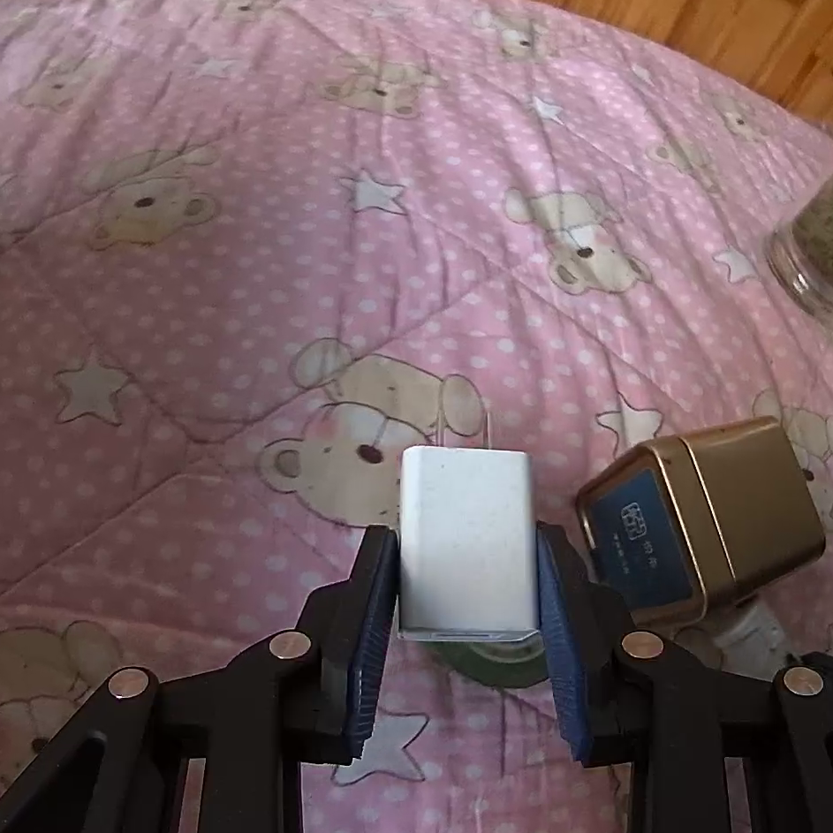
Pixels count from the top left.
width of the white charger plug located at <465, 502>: 2.9 cm.
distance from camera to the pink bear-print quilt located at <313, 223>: 18.5 cm.
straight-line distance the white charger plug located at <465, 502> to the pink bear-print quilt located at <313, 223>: 12.2 cm.
